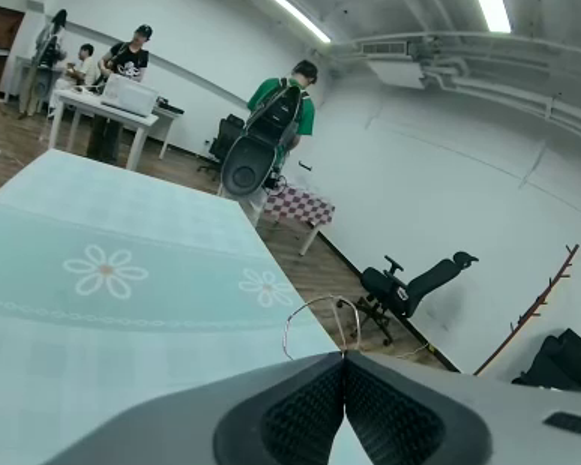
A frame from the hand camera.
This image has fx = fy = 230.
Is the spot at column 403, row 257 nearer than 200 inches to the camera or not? Yes.
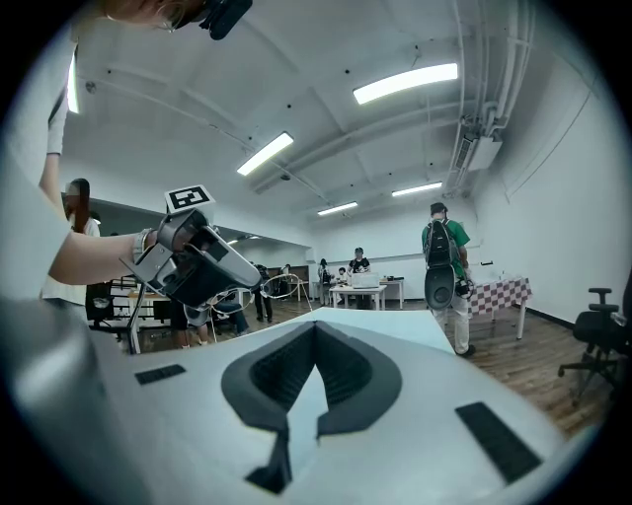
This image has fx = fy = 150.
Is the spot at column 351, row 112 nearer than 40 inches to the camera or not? No.
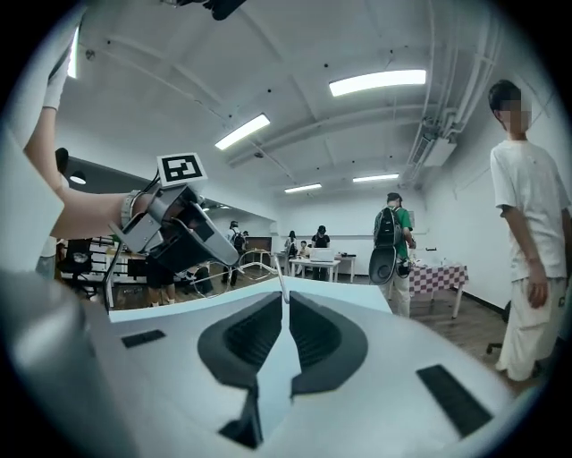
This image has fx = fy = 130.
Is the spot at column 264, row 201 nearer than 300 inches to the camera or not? Yes.
